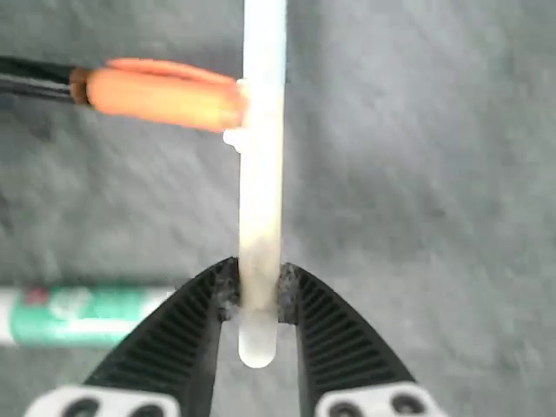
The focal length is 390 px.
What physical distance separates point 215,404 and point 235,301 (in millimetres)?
79

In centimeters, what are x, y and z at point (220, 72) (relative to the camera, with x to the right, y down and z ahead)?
(-2.4, -4.9, 14.2)

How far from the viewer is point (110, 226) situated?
153 millimetres

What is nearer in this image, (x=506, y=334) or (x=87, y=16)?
(x=87, y=16)

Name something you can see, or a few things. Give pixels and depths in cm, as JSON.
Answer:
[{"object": "pen", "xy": [262, 156], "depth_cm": 11.7}]

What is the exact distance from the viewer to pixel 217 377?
0.551 ft

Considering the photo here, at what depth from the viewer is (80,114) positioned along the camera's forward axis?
0.14m

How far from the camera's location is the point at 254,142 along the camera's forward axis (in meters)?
0.12

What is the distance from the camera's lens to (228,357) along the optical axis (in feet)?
0.54

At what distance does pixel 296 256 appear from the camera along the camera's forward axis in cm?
15.7

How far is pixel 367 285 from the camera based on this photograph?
0.16 metres

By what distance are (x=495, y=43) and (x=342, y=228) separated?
0.09m

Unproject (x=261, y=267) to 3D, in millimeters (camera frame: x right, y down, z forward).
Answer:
(-8, 18, 120)

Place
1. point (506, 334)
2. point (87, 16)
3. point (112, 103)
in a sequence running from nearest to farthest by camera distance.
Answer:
point (112, 103) → point (87, 16) → point (506, 334)

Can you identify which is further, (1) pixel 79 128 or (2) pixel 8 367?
(2) pixel 8 367

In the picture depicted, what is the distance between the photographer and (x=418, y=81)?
144 mm

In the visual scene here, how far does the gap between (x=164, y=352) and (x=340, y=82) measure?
10.7 cm

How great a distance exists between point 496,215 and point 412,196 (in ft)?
0.11
